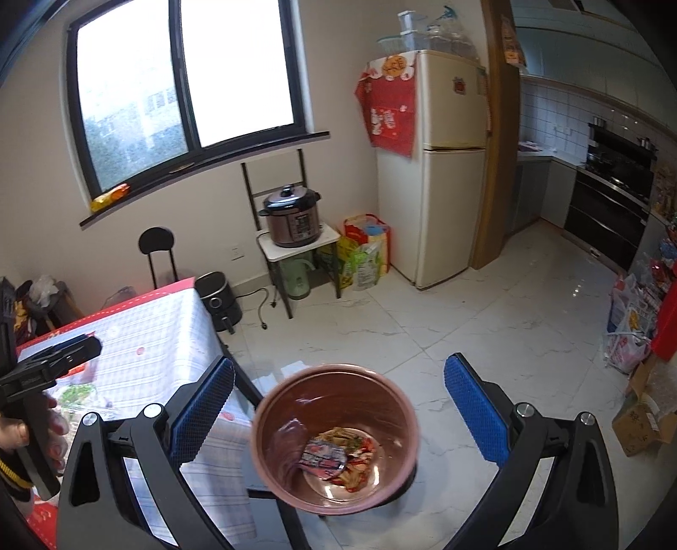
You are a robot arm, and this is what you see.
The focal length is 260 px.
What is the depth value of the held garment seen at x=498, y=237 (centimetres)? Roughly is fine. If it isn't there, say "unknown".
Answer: unknown
